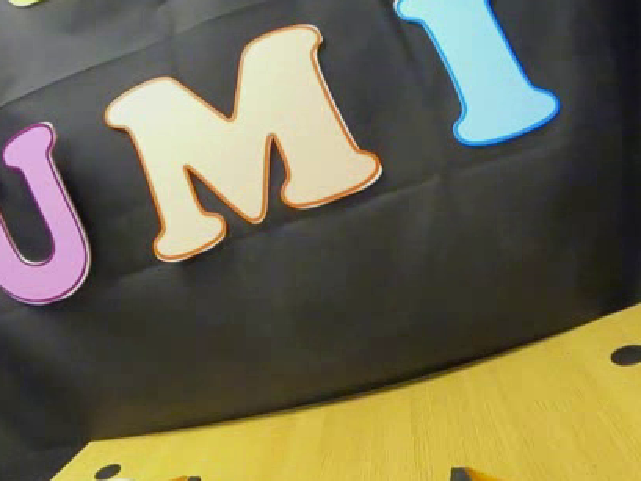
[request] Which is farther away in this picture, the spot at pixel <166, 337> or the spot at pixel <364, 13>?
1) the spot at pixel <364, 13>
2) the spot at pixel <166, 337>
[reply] 2) the spot at pixel <166, 337>
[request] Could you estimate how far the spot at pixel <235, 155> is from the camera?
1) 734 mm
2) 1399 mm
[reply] 1) 734 mm
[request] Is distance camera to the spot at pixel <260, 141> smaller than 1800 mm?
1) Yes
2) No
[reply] 1) Yes
